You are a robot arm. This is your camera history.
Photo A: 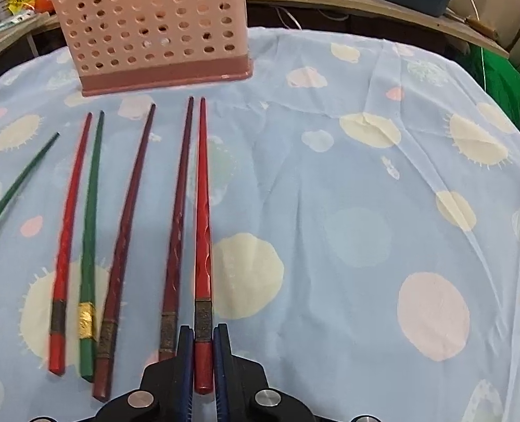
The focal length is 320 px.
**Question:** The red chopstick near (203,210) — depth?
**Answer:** 7.1 inches.

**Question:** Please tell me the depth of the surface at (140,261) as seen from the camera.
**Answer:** 6.4 inches.

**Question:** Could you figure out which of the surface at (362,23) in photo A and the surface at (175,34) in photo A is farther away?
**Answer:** The surface at (362,23) in photo A.

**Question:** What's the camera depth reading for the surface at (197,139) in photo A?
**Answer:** 9.0 inches.

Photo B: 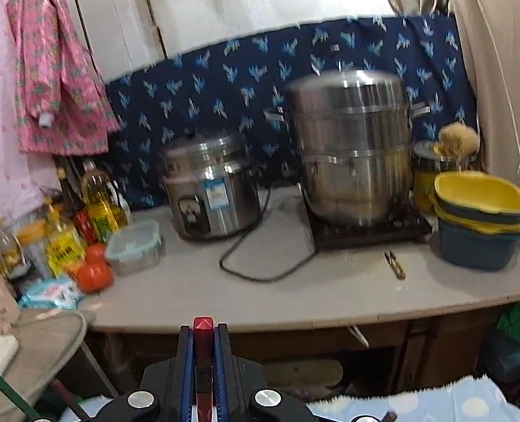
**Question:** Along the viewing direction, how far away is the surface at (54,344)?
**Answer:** 19.2 inches.

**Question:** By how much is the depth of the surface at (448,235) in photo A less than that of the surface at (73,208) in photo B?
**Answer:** 27.9 inches.

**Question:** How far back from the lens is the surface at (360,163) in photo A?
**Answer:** 8.4 inches.

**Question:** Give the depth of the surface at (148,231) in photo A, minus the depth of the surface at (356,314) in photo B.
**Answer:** -13.3 inches.

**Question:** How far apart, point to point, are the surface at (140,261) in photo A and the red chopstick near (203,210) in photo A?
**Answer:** 1.8 inches.

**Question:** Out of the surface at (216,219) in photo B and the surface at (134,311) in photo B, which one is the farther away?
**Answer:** The surface at (216,219) in photo B.

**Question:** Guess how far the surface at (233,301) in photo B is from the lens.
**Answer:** 23.6 inches.

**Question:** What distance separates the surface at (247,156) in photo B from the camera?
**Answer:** 33.2 inches.

